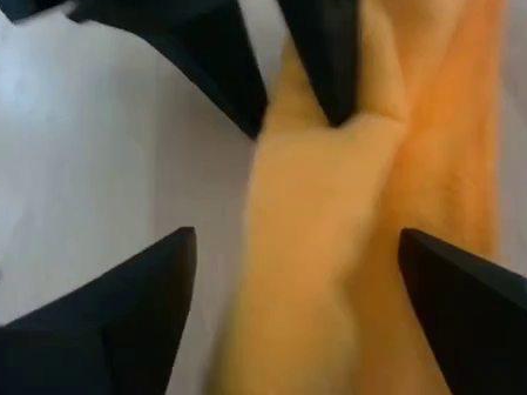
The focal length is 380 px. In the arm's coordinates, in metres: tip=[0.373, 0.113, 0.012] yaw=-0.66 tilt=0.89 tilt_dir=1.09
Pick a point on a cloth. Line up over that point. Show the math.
Cloth: pixel (372, 178)
Where the gripper would land: (306, 254)
Gap right in the picture ≈ 0.022 m
Gap up in the picture ≈ 0.025 m
Picture right, in the arm's axes = (cos(yaw), sin(yaw)) = (cos(-0.66), sin(-0.66)) = (0.790, -0.613)
Picture up, in the arm's axes = (-sin(yaw), cos(yaw)) = (0.613, 0.790)
Move = gap right × picture right + gap up × picture up = 0.022 × (0.790, -0.613) + 0.025 × (0.613, 0.790) = (0.033, 0.006) m
New position = tip + move = (0.373, 0.113) + (0.033, 0.006) = (0.406, 0.119) m
Length of the move = √(0.033² + 0.006²) = 0.034 m
Lined up already (within 0.02 m)? 0.034 ≥ 0.02, so no
